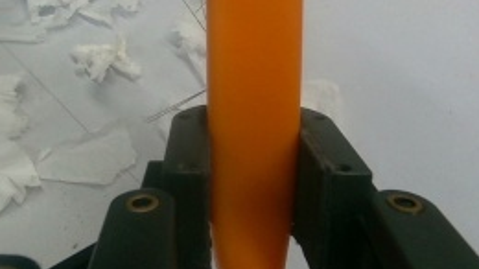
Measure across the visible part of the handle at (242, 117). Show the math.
Real span ≈ 2.1 cm
Edge pixels: (207, 117), (299, 117)
Span in pixels = 299 - 207 = 92 px
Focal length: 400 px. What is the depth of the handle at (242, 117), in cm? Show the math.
Distance from the camera = focal length · real span / span in pixels = 400 · 2.1 / 92 = 9.1 cm
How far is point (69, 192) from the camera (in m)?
0.225
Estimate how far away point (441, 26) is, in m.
0.297
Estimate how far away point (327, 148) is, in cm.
8.5
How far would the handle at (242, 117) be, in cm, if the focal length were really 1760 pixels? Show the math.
Distance from the camera = focal length · real span / span in pixels = 1760 · 2.1 / 92 = 40.2 cm
